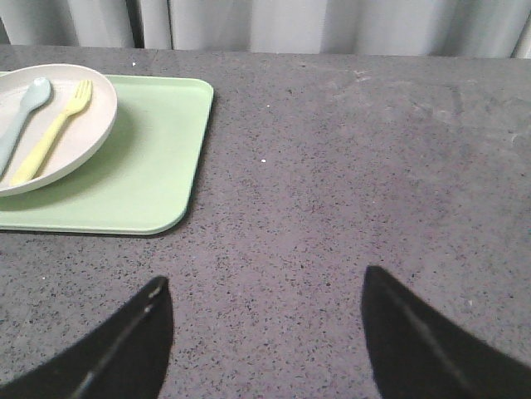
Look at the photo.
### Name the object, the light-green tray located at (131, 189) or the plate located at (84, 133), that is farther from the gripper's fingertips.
The plate

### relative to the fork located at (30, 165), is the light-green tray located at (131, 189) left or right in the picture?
Right

